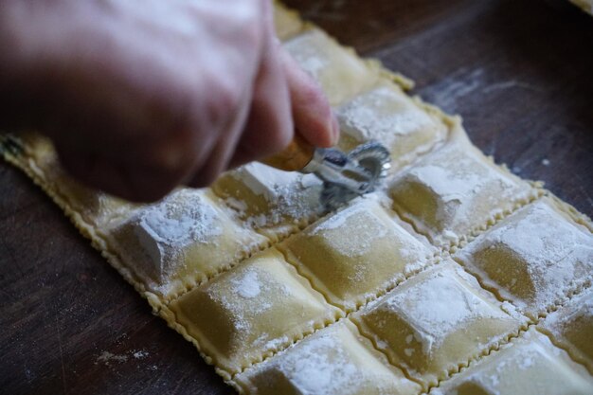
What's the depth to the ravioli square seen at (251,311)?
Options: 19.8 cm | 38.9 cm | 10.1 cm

38.9 cm

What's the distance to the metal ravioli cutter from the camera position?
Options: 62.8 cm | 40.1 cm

40.1 cm

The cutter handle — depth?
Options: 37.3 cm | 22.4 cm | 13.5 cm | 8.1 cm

37.3 cm

